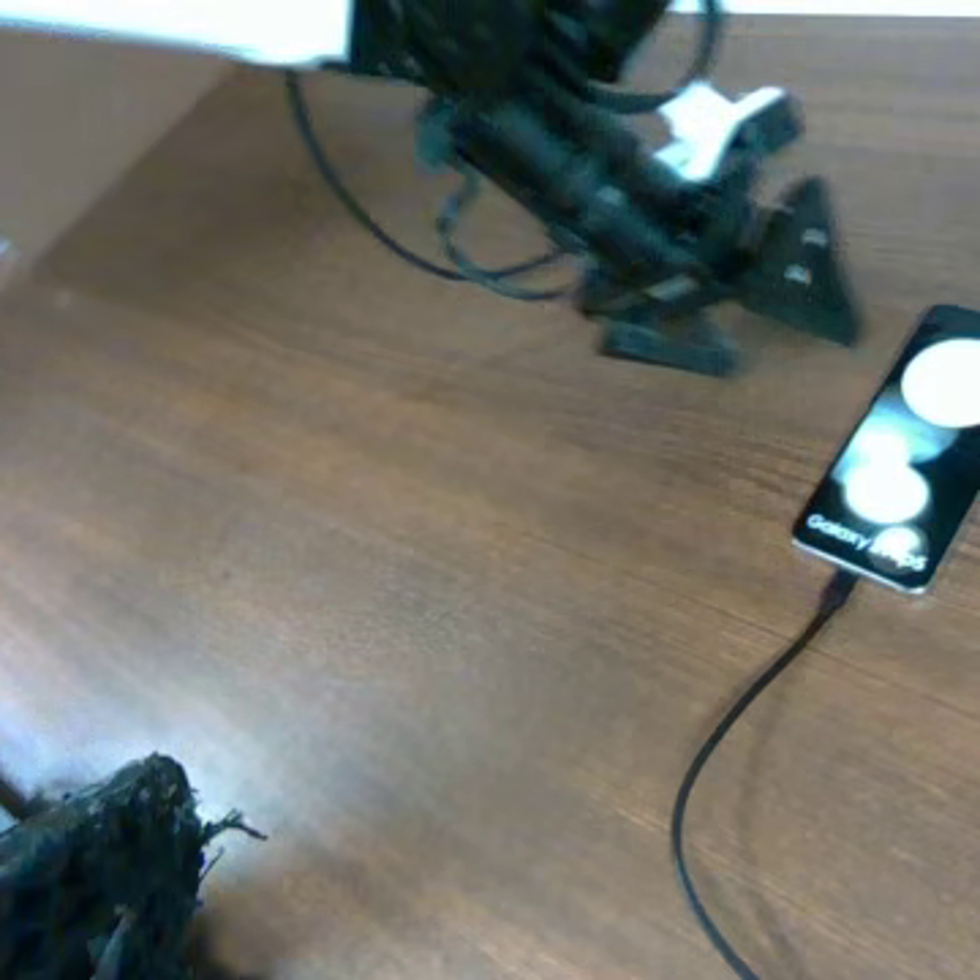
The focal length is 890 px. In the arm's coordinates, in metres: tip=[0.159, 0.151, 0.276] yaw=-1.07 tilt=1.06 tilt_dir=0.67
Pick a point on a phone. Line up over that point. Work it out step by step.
Phone: at (913, 466)
Where the gripper would land: below the image
Error right in the image: about 0.060 m
Error up in the image: about 0.234 m
Image right, in the arm's axes = (cos(yaw), sin(yaw)) = (cos(-1.07), sin(-1.07)) = (0.480, -0.877)
Image up, in the arm's axes = (-sin(yaw), cos(yaw)) = (0.877, 0.480)
Move = error right * image right + error up * image up = 0.060 * (0.480, -0.877) + 0.234 * (0.877, 0.480) = (0.234, 0.060) m
Target = tip + move = (0.159, 0.151) + (0.234, 0.060) = (0.393, 0.211) m
Length of the move = sqrt(0.234^2 + 0.060^2) = 0.242 m
Already lined up (within 0.02 m)? 0.242 >= 0.02, so no
